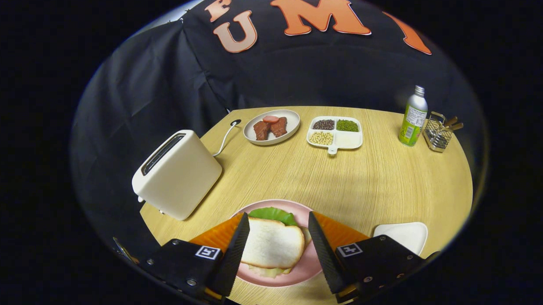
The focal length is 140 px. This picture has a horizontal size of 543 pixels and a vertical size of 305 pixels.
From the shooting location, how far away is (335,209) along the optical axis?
227 mm

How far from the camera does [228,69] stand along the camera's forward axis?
29.68 inches

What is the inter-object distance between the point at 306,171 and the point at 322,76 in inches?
19.57

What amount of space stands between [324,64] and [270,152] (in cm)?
48.2

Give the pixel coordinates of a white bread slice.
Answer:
(274,245)

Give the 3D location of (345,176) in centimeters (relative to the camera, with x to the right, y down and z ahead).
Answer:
(15.8, 5.8, 27.4)

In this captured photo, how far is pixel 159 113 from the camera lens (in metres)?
0.68

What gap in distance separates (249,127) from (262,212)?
0.38 m

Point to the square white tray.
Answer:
(403,235)

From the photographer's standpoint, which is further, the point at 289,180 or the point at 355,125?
the point at 355,125

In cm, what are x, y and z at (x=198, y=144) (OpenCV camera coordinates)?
(-17.0, -2.2, 30.3)

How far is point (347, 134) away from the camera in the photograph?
1.150 ft

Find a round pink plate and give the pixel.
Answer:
[306, 269]

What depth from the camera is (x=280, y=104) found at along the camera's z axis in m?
0.80

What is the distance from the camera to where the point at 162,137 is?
723mm

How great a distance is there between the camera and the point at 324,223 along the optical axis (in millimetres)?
107

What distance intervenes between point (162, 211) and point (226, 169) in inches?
9.20

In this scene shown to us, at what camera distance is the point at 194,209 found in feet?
1.03

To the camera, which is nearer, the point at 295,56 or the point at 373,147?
the point at 373,147

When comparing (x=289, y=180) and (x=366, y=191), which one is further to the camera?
(x=289, y=180)
